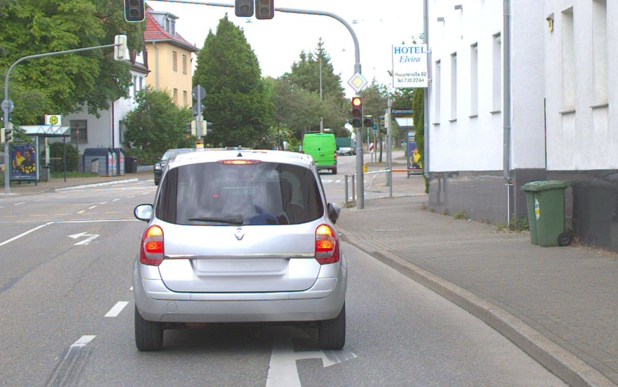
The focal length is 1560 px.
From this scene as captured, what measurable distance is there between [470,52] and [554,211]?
10.6 meters

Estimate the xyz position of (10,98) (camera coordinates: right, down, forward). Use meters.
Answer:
(-13.21, -4.16, 68.80)

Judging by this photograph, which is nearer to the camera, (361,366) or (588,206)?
(361,366)

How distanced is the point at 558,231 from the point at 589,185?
0.89m

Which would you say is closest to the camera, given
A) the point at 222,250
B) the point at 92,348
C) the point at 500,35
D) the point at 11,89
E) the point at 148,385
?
the point at 148,385

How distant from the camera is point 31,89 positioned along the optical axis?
228 ft

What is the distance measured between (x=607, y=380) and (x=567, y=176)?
46.1 ft

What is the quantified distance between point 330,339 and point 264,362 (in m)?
0.56

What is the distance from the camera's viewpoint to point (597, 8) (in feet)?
71.2

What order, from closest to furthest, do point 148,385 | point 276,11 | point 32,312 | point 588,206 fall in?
point 148,385 < point 32,312 < point 588,206 < point 276,11

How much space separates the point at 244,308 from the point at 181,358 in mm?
810

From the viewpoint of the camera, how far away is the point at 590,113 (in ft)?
73.0

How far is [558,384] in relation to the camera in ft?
34.8

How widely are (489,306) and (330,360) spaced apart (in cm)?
341

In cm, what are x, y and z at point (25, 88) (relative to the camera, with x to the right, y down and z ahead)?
(-1259, -462, 6917)

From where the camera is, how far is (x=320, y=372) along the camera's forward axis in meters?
11.2

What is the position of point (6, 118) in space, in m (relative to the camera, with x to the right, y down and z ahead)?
(-13.44, -3.30, 69.09)

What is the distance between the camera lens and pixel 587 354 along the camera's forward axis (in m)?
11.3

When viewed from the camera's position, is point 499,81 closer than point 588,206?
No

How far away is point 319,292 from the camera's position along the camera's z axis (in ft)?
37.6

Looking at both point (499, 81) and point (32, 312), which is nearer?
point (32, 312)

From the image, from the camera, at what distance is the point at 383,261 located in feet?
74.7

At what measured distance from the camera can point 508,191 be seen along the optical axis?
94.7 feet
